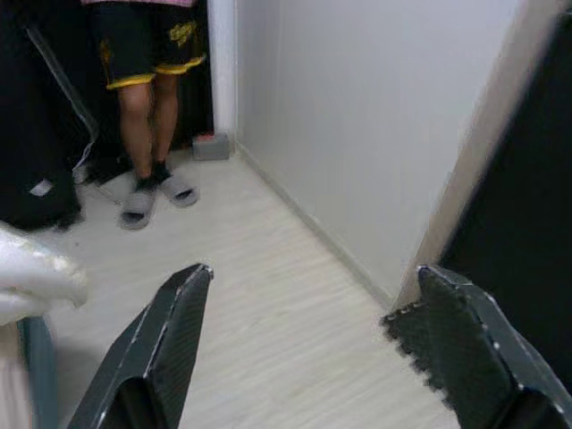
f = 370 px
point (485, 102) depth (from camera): 731 mm
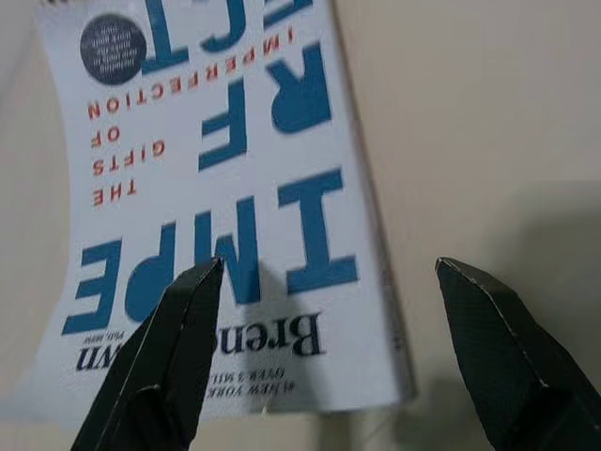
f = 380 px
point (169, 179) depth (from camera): 162 mm
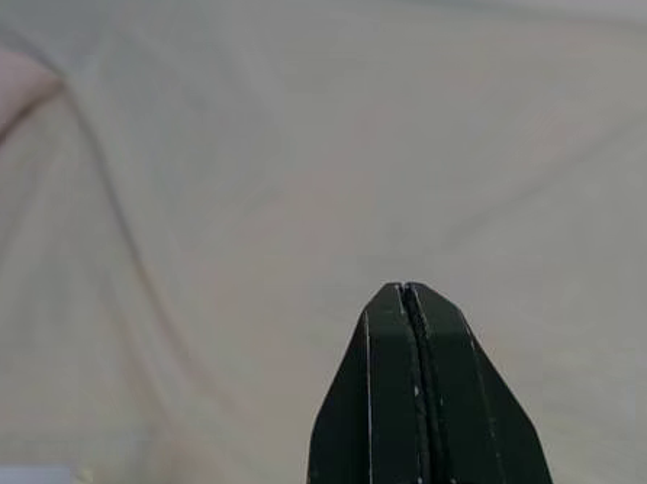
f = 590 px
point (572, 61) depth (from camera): 774 mm
